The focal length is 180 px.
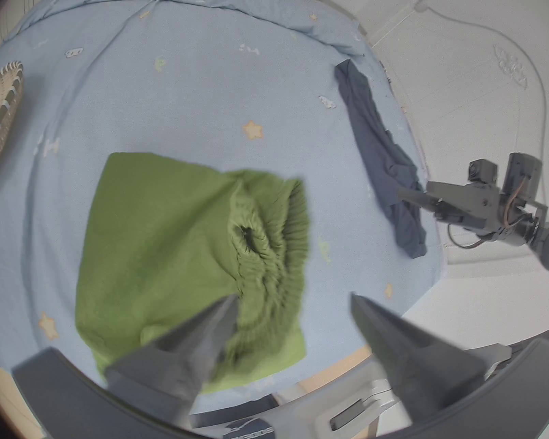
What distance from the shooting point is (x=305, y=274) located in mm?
273

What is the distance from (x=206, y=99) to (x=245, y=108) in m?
0.07

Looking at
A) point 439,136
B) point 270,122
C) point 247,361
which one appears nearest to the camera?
point 247,361

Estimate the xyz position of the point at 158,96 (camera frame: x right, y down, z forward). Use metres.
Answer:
(-0.191, -0.189, 0.217)

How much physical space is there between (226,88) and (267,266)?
0.31 m

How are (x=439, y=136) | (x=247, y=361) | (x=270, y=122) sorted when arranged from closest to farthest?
(x=247, y=361)
(x=270, y=122)
(x=439, y=136)

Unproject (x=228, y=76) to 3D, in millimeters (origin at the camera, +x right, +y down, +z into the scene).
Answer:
(-94, -268, 274)

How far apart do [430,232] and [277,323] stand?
2.055 ft

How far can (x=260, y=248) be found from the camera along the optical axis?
9.25 inches

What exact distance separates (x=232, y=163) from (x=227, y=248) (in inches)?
4.84

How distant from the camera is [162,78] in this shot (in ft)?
0.73

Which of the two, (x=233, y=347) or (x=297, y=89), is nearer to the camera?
(x=233, y=347)

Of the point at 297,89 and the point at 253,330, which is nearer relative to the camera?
the point at 253,330

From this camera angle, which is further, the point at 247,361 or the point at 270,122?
the point at 270,122

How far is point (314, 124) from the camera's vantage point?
340 millimetres

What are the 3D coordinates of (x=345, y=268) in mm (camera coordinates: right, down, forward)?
(130, 93, 308)

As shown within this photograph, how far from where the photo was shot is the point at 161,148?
0.21 m

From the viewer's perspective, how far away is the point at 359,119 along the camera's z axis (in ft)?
1.34

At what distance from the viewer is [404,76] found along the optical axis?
22.75 inches

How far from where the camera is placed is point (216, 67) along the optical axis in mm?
266

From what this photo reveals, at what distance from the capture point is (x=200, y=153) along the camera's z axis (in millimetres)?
236

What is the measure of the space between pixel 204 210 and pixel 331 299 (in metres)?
0.25

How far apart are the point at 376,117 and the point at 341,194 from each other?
304 millimetres
